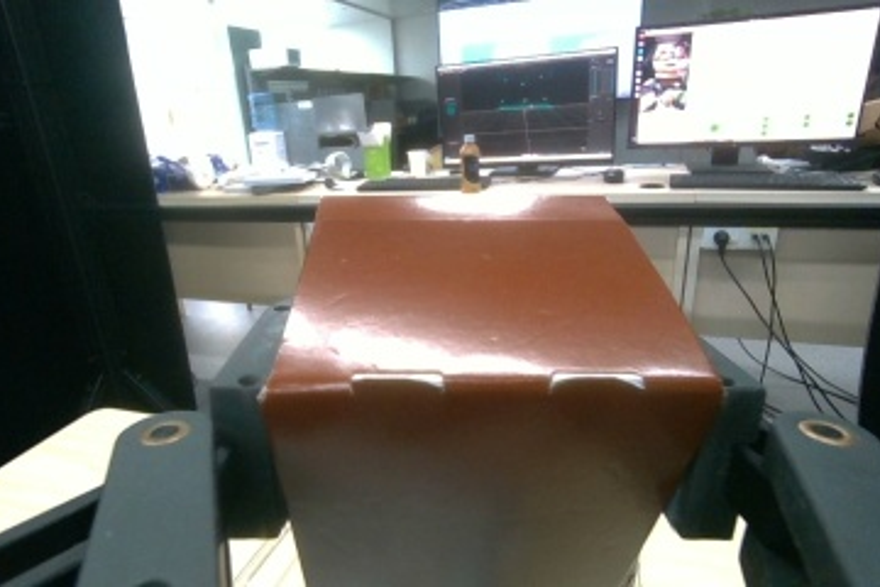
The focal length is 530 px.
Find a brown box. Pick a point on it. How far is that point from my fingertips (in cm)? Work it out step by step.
Where the fingertips would meet: at (452, 325), depth: about 11.2 cm
Brown box: at (495, 392), depth: about 6.4 cm
Forward = object depth - fingertip depth = 6.4 - 11.2 = -4.8 cm
Right of the fingertips: about 0.1 cm
Down from the fingertips: about 0.5 cm
Total distance = sqrt(forward^2 + right^2 + down^2) = sqrt((-4.8)^2 + 0.1^2 + 0.5^2) = 4.8 cm
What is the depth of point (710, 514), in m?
0.077
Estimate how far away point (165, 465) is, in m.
0.063
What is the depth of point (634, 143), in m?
1.680
